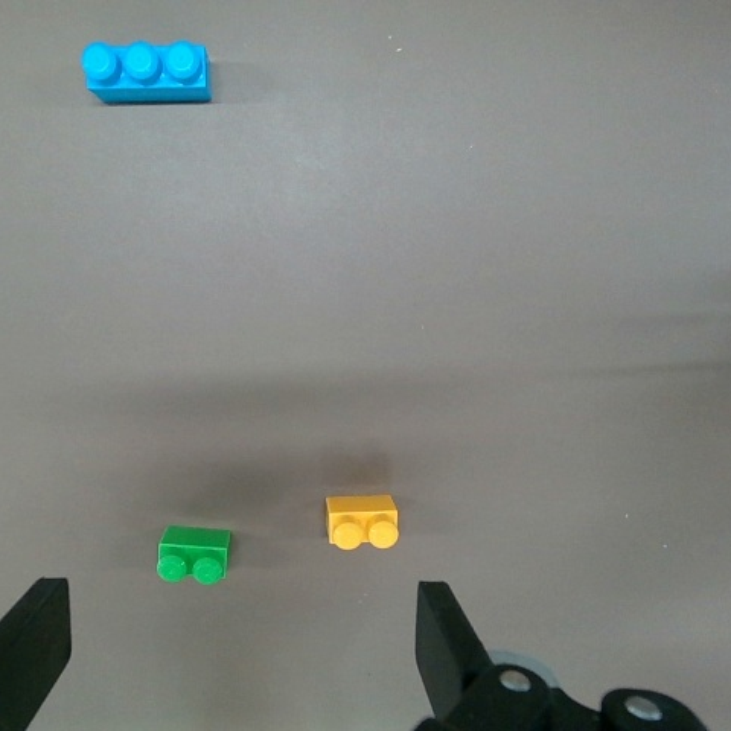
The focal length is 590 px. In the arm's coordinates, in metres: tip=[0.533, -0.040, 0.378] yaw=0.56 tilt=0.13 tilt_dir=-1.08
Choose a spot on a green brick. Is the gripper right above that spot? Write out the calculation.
Green brick: at (192, 552)
Going straight down, the gripper lands at: (275, 350)
Offset right in the image ≈ -0.078 m
Offset up in the image ≈ -0.177 m
Image right, in the arm's axes = (cos(yaw), sin(yaw)) = (cos(0.56), sin(0.56)) = (0.847, 0.531)
Image up, in the arm's axes = (-sin(yaw), cos(yaw)) = (-0.531, 0.847)
Move = offset right * image right + offset up * image up = -0.078 * (0.847, 0.531) + (-0.177) * (-0.531, 0.847) = (0.028, -0.191) m
Goal = tip + move = (0.533, -0.040) + (0.028, -0.191) = (0.561, -0.231) m
Distance to move = sqrt(0.028^2 + (-0.191)^2) = 0.193 m
Lined up (within 0.02 m)? 0.193 >= 0.02, so no
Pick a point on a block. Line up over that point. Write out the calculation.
Block: at (137, 72)
Going straight down, the gripper lands at: (275, 350)
Offset right in the image ≈ -0.100 m
Offset up in the image ≈ 0.226 m
Image right, in the arm's axes = (cos(yaw), sin(yaw)) = (cos(0.56), sin(0.56)) = (0.847, 0.531)
Image up, in the arm's axes = (-sin(yaw), cos(yaw)) = (-0.531, 0.847)
Move = offset right * image right + offset up * image up = -0.100 * (0.847, 0.531) + 0.226 * (-0.531, 0.847) = (-0.205, 0.138) m
Goal = tip + move = (0.533, -0.040) + (-0.205, 0.138) = (0.328, 0.098) m
Distance to move = sqrt((-0.205)^2 + 0.138^2) = 0.247 m
Lined up already (within 0.02 m)? 0.247 >= 0.02, so no
